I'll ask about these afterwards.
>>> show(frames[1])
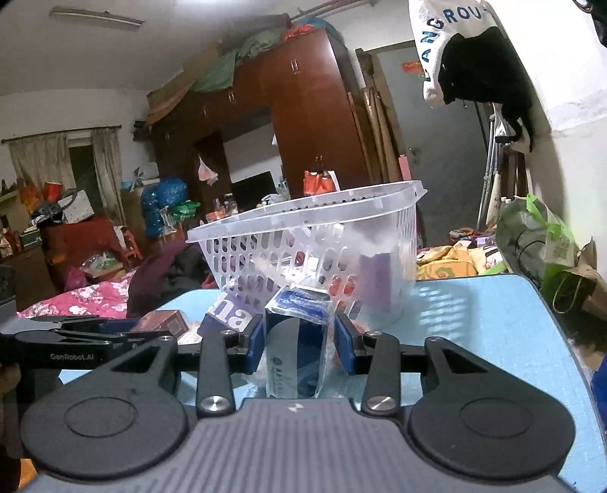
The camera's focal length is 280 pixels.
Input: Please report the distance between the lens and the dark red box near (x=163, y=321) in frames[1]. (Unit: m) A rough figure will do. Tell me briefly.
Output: About 0.2 m.
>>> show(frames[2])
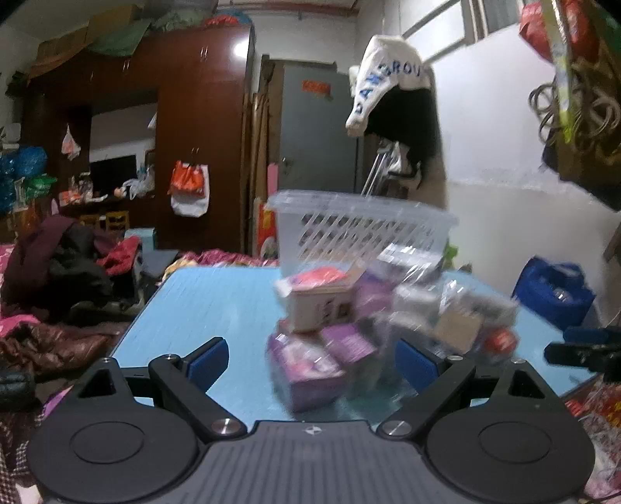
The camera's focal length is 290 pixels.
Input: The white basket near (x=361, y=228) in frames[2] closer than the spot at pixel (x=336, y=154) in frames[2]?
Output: Yes
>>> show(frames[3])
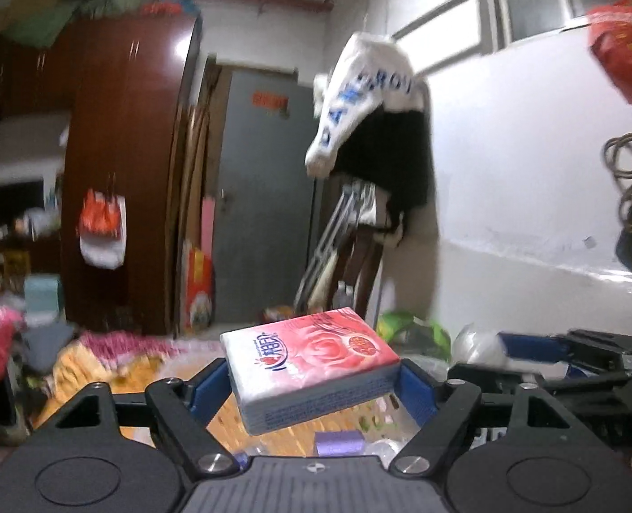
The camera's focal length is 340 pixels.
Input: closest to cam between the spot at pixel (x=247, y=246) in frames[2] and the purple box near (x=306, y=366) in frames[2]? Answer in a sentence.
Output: The closer one is the purple box near (x=306, y=366) in frames[2].
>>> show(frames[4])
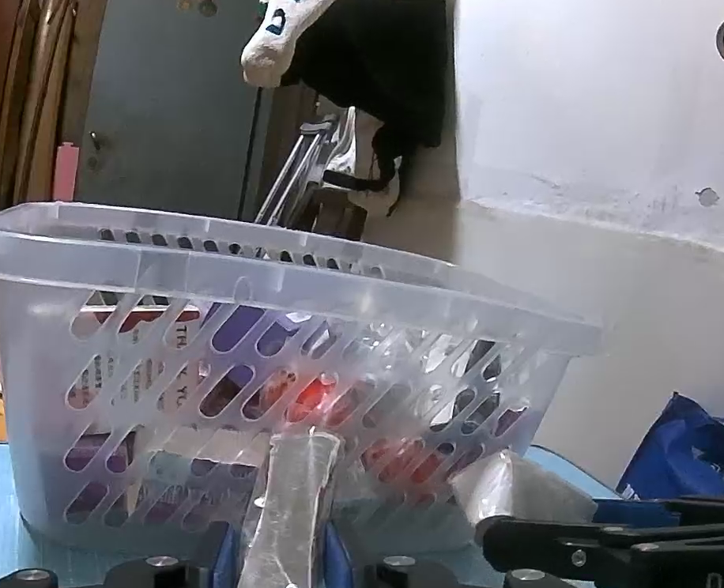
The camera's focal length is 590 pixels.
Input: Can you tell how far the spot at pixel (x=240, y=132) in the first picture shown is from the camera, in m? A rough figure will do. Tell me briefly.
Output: Around 3.1 m.
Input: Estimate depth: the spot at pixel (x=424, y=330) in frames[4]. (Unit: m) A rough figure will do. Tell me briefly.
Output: Looks like 0.2 m.
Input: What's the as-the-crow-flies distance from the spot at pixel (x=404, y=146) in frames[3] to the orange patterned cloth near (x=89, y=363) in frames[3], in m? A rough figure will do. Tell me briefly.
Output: 1.3 m or so.
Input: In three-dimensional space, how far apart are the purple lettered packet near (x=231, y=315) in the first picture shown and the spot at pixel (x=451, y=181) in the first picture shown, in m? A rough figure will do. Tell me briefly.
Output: 2.5 m or so.
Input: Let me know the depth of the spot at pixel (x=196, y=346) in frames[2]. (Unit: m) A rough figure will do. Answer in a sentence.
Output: The depth is 0.3 m.
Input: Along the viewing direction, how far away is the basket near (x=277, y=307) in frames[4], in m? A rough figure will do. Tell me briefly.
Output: Close to 0.2 m.
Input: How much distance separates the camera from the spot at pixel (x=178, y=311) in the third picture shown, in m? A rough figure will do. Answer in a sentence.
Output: The spot at pixel (x=178, y=311) in the third picture shown sits about 2.2 m away.
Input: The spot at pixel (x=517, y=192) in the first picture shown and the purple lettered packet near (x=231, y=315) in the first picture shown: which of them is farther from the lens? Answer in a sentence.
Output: The spot at pixel (x=517, y=192) in the first picture shown, it's more distant.
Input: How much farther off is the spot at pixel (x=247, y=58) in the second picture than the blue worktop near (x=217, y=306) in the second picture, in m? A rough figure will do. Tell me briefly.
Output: Roughly 1.6 m.
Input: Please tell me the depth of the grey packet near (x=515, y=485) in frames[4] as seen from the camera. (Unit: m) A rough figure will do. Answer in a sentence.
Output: The depth is 0.2 m.
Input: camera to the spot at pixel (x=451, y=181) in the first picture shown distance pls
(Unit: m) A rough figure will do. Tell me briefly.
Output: Somewhere near 2.2 m.
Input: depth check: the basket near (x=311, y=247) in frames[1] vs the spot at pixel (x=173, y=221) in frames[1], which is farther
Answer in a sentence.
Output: That would be the spot at pixel (x=173, y=221) in frames[1].
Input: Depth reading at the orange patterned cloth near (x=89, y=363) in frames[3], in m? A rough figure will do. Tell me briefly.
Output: Maybe 0.8 m.
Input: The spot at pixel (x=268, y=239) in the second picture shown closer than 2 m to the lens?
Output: No
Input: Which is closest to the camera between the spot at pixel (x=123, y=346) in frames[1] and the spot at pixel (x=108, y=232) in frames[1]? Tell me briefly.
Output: Going with the spot at pixel (x=123, y=346) in frames[1].
